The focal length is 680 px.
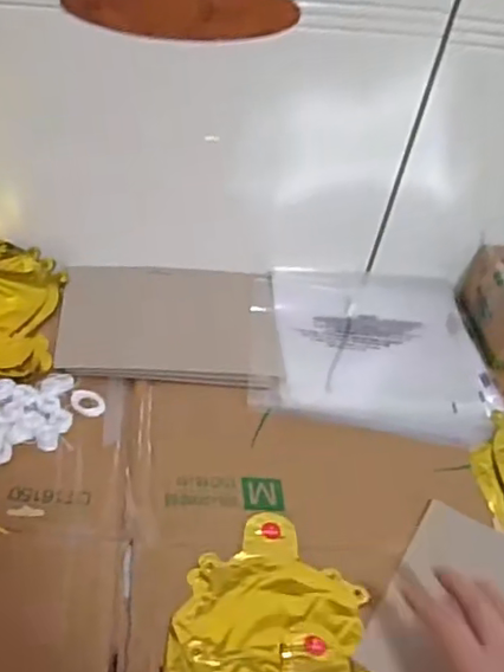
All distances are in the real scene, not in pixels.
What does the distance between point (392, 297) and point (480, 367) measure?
138 millimetres

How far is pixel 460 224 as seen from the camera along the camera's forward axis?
0.777m

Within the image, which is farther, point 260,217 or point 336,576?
point 260,217

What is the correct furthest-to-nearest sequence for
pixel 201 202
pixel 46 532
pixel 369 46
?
1. pixel 201 202
2. pixel 369 46
3. pixel 46 532

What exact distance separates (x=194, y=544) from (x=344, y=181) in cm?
43.8

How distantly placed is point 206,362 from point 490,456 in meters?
0.337

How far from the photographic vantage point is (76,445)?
56.0 cm

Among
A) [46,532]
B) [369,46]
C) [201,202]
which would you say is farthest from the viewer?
[201,202]

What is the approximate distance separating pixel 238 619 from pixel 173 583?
5.3 cm

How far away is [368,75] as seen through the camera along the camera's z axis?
27.49 inches

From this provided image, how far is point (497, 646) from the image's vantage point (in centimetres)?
40.9

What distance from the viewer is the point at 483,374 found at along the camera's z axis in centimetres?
69.4

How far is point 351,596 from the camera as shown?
0.491 m

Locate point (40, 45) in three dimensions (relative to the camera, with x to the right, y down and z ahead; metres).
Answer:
(-0.202, -0.275, 0.655)

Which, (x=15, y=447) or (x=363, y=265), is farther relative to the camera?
(x=363, y=265)

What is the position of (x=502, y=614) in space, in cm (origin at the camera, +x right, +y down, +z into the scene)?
(16.2, 18.2, 44.3)

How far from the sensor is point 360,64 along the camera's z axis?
695mm

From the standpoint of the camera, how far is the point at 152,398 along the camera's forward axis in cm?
61.1

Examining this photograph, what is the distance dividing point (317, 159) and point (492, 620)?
49.9 cm

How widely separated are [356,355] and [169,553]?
12.00 inches

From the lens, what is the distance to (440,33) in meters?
0.648

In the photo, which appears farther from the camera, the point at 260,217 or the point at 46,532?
the point at 260,217

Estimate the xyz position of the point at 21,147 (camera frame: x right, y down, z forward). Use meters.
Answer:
(-0.235, -0.191, 0.690)
